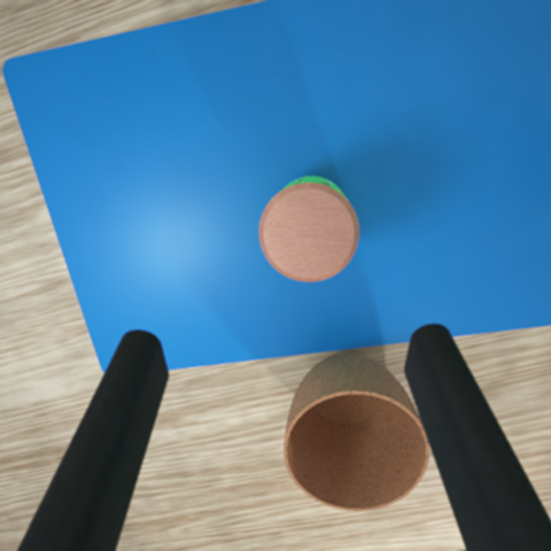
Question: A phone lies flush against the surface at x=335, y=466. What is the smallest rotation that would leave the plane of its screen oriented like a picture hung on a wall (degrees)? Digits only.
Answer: 7

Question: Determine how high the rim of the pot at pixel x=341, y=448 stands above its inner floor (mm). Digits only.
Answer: 99

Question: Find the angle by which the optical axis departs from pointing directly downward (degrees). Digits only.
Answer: 18

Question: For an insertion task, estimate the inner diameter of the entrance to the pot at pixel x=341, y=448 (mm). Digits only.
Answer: 121

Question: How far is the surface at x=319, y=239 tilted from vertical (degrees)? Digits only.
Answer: 90

